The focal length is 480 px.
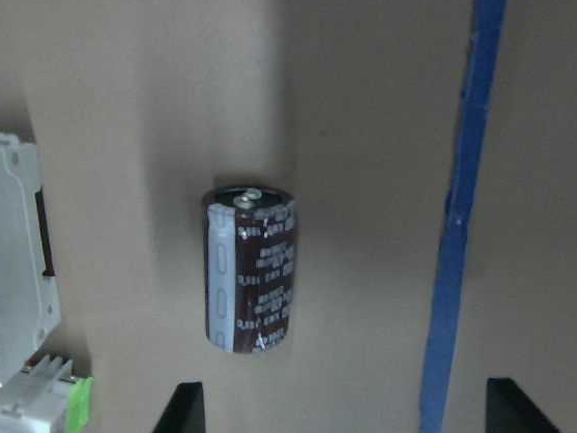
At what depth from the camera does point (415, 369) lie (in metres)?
0.19

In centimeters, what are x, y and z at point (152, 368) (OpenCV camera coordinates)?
(-5.7, 6.4, 20.4)

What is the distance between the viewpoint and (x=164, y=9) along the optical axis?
15.5 cm

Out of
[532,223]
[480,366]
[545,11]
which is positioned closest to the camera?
[545,11]

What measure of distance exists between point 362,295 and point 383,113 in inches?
2.72

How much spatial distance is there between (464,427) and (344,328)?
0.07 m

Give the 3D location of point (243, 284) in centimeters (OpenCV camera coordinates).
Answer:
(-1.4, 2.1, 15.2)

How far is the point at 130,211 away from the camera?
180mm

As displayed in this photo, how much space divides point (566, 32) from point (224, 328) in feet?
0.47

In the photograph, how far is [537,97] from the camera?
0.15 meters

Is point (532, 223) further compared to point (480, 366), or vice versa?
point (480, 366)

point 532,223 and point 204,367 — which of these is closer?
point 532,223

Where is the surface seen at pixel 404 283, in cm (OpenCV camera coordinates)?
(4.4, 2.5, 17.9)

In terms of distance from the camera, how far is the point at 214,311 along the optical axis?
0.16m

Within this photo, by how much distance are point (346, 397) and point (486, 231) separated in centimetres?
9.0

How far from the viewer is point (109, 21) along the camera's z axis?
0.518 ft

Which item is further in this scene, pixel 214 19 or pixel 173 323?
pixel 173 323

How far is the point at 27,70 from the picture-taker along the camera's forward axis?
16.6cm

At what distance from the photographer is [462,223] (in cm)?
16.9

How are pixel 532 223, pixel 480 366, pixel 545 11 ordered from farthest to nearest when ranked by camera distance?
pixel 480 366 > pixel 532 223 > pixel 545 11

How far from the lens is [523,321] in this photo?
180 mm

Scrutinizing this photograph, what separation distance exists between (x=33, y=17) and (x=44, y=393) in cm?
13.7

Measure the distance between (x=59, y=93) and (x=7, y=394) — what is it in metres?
0.11
